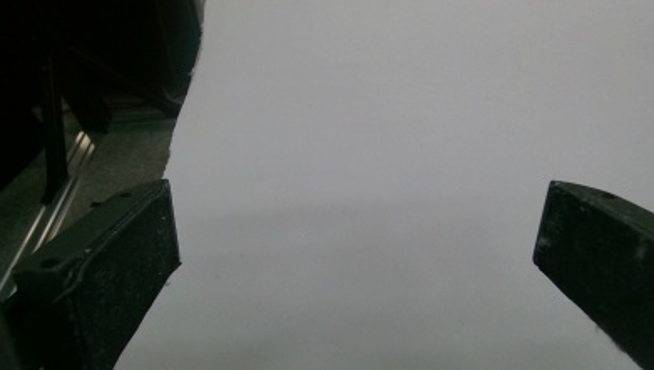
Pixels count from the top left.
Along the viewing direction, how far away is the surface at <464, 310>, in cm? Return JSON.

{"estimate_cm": 14.0}

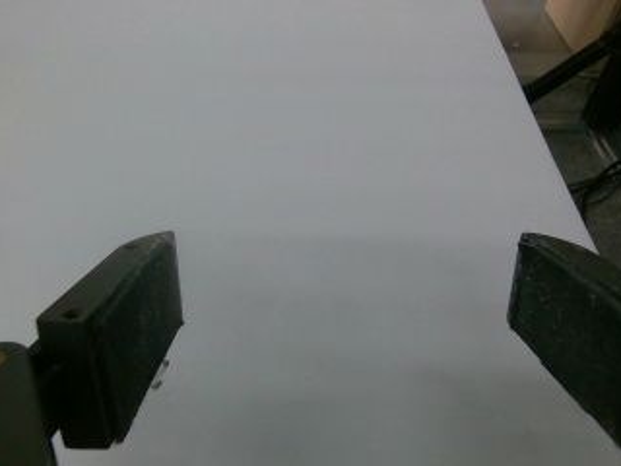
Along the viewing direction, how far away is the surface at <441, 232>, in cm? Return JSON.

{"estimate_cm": 15.3}

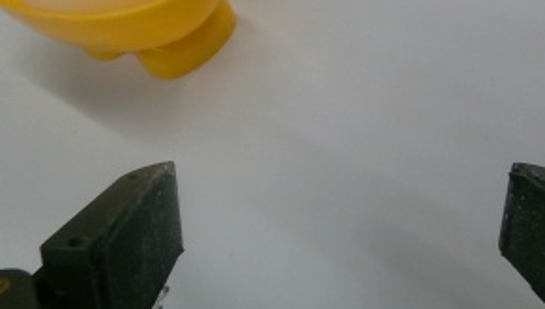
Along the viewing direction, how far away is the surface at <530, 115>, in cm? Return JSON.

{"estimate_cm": 14.5}

